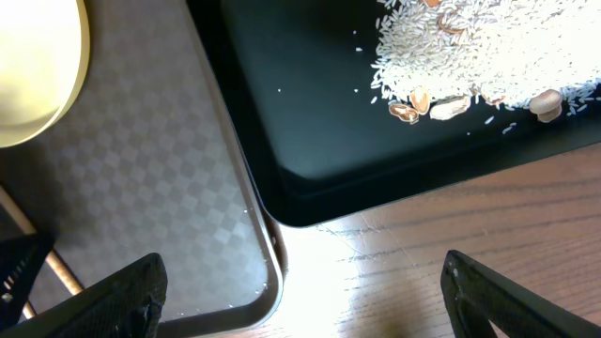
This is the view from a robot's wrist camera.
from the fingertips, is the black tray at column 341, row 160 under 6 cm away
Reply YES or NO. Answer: NO.
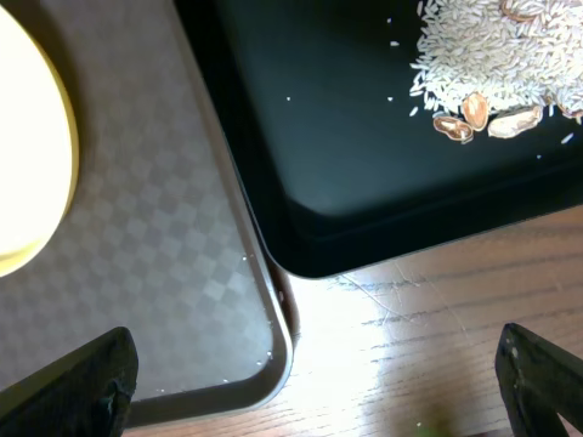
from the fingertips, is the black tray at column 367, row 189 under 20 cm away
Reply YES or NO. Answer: YES.
